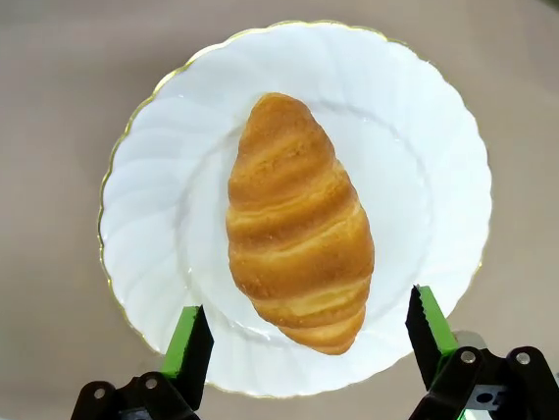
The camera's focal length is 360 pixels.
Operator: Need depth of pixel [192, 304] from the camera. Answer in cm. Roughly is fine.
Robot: 19 centimetres.
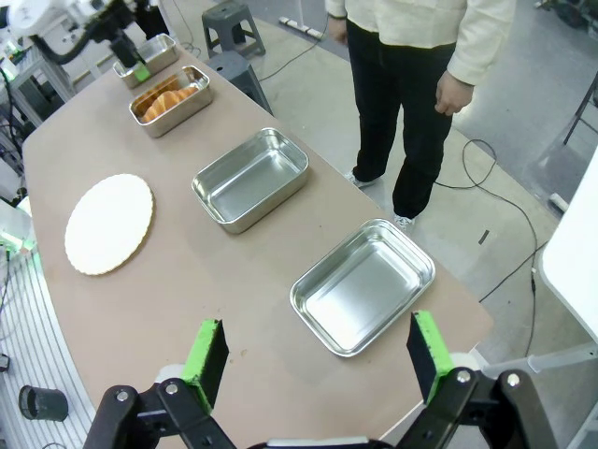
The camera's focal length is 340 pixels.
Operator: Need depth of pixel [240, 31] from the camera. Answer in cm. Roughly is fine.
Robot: 220 centimetres.
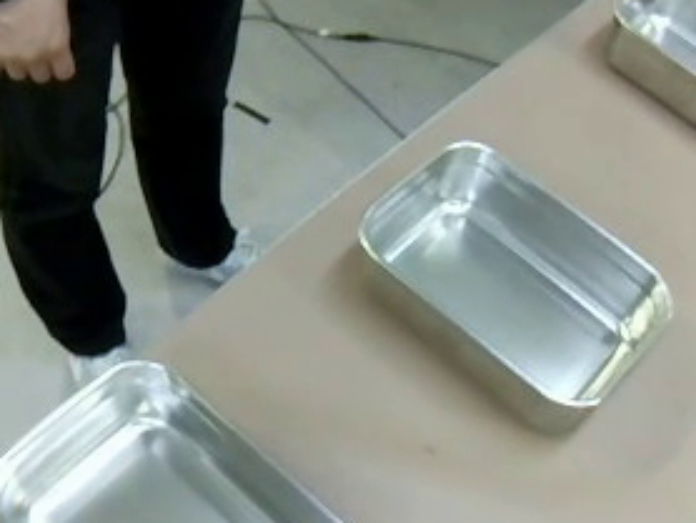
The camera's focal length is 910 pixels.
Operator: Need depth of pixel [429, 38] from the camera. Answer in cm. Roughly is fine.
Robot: 210 centimetres.
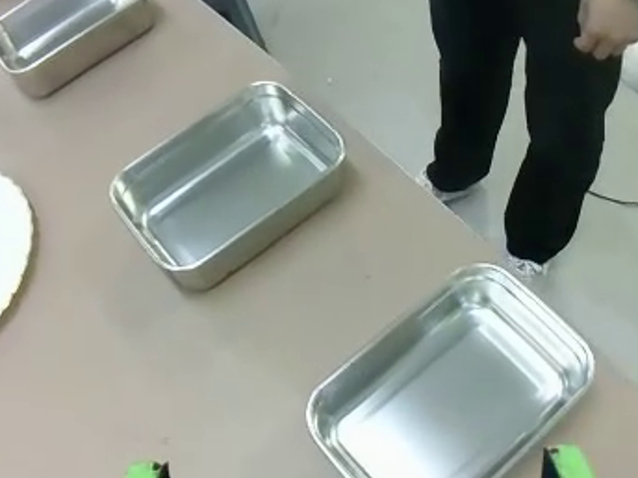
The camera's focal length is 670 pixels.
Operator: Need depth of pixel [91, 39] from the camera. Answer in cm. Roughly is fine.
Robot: 69 centimetres.
